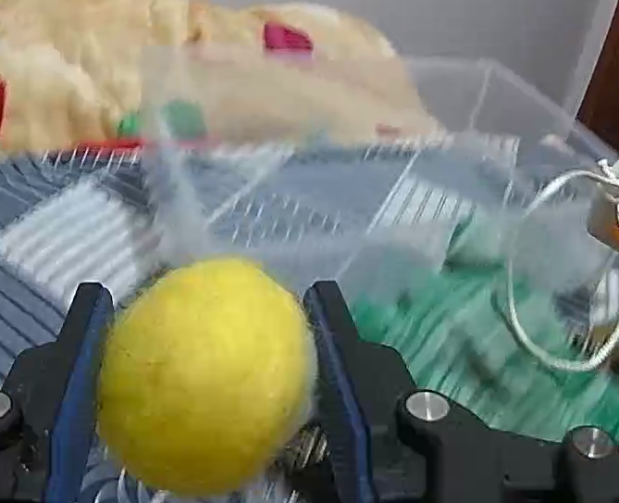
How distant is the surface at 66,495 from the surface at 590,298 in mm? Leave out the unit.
331
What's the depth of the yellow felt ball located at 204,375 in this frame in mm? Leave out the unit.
91
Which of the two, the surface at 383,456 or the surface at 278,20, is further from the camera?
surface at 278,20
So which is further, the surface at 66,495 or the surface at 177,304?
surface at 177,304
